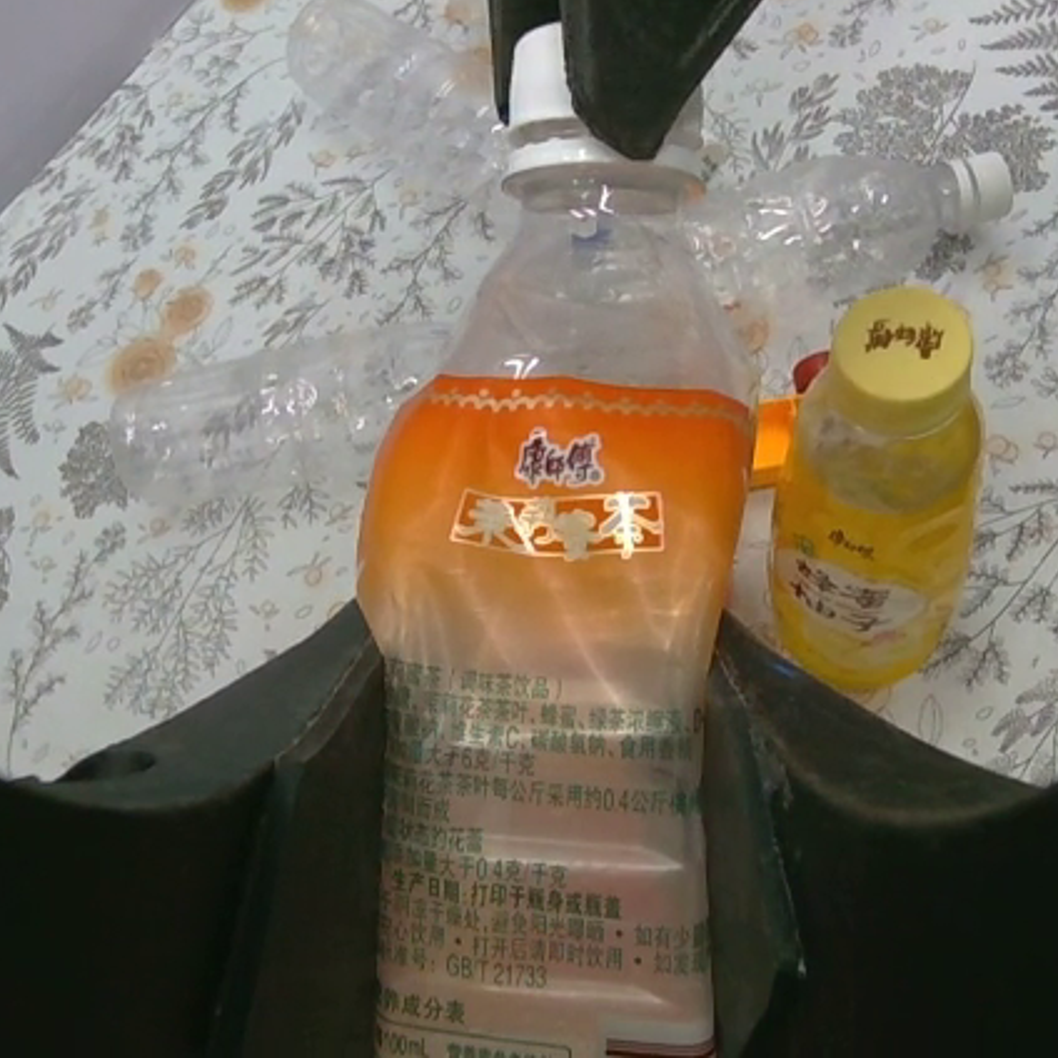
If a point cloud filter discards everything nearer than a cutoff distance, which of the white cap at (981, 173) or the yellow cap at (904, 345) could survive while the other is cut? -> the white cap
In a depth map coloured red for near and blue for far, would the white cap at (981, 173) be bluer than the yellow bottle at (877, 502)? -> yes
A puck slides from the yellow bottle at (877, 502) horizontally toward the right border of the image. Will it go over the image's central vertical line? -> no
Suppose you stand behind the camera facing the same way. Which shoulder, left or right, is the yellow cap at (904, 345) farther from? -> left
